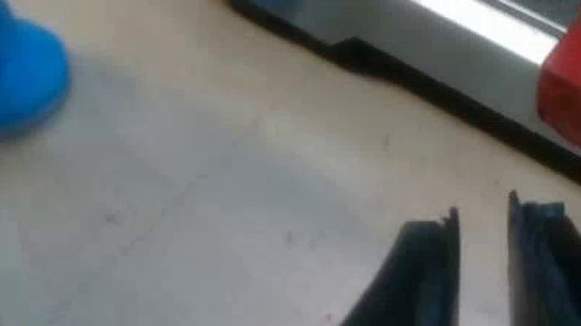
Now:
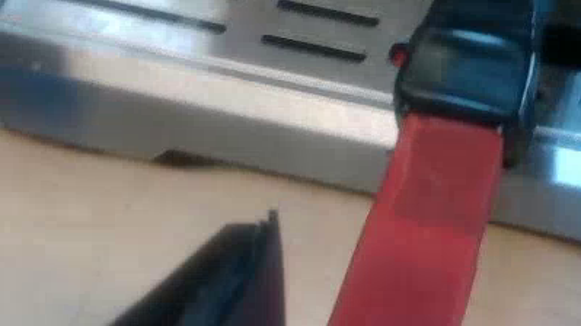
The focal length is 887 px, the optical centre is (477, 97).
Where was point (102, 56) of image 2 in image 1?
out of view
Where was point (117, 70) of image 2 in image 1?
out of view
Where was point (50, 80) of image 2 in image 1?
out of view
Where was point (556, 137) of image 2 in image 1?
out of view
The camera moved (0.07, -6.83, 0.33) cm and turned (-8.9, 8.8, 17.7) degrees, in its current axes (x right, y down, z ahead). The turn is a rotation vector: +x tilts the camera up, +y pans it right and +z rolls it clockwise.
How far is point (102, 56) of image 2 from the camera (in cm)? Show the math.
Same point in image 1: out of view, so can't triangulate
Depth ≈ 29.6 cm
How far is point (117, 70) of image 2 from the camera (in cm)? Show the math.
Same point in image 1: out of view, so can't triangulate
Depth ≈ 29.4 cm
